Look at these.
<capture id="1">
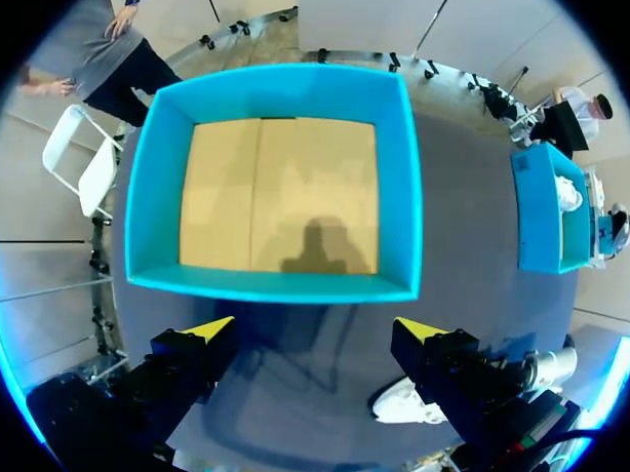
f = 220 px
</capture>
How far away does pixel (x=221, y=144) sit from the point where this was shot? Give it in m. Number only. 0.35
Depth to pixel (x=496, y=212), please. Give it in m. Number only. 0.37
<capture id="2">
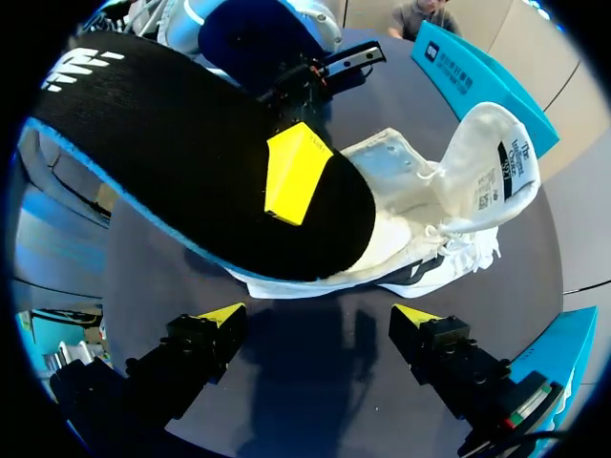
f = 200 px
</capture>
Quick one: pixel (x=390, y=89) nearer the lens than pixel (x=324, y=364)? no
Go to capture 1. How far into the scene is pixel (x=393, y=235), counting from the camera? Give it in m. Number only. 0.29
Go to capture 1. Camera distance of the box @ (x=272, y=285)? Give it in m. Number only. 0.25
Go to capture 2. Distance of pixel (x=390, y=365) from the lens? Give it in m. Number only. 0.17
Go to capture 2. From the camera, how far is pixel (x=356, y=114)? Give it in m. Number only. 0.26
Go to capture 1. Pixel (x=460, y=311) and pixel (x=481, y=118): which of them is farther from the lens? pixel (x=481, y=118)
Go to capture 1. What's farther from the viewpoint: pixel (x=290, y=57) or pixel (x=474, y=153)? pixel (x=290, y=57)
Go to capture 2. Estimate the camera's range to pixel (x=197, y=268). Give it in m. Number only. 0.19
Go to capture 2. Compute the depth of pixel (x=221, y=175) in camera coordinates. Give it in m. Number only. 0.06
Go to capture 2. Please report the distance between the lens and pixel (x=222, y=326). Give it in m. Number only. 0.08
